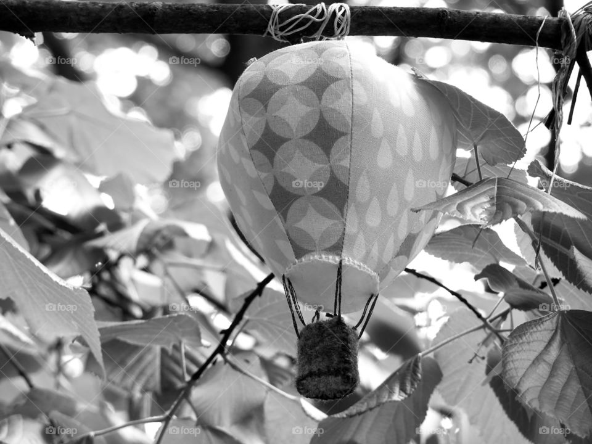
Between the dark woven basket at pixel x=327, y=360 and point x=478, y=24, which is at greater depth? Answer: Point x=478, y=24
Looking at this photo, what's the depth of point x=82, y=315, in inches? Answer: ~27.2 inches
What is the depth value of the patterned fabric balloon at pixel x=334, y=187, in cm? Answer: ~63.7 centimetres
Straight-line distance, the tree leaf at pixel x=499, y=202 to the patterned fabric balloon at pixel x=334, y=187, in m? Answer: ~0.098 metres
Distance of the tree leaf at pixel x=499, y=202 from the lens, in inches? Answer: ~24.0 inches
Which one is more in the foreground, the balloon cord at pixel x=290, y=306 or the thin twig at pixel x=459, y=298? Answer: The balloon cord
